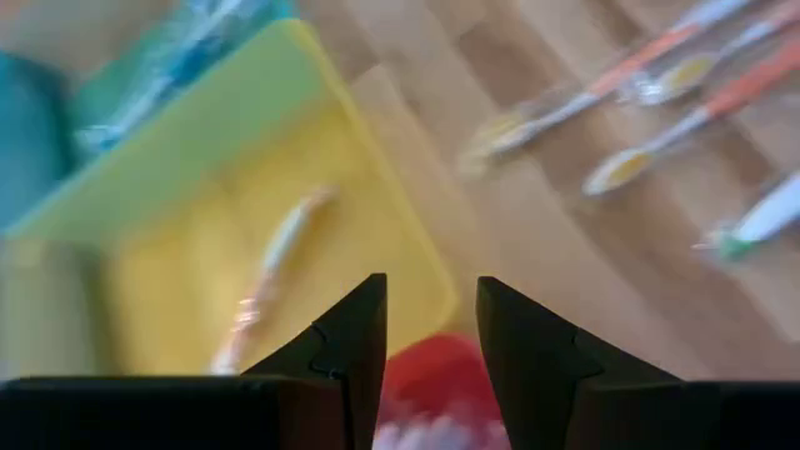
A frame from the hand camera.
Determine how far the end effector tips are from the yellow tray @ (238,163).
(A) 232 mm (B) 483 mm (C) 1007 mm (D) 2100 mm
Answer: A
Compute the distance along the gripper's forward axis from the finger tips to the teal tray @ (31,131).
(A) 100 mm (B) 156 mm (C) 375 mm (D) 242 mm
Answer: D
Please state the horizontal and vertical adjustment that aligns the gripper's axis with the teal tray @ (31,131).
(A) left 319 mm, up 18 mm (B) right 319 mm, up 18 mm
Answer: A
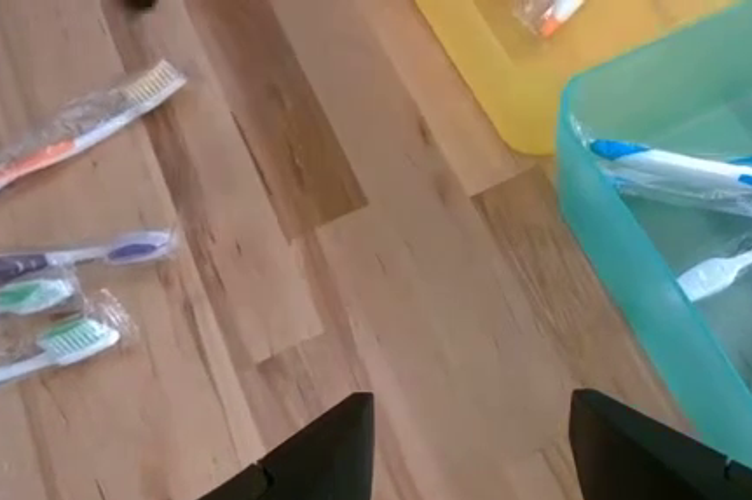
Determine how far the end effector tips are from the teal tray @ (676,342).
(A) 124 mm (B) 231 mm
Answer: A
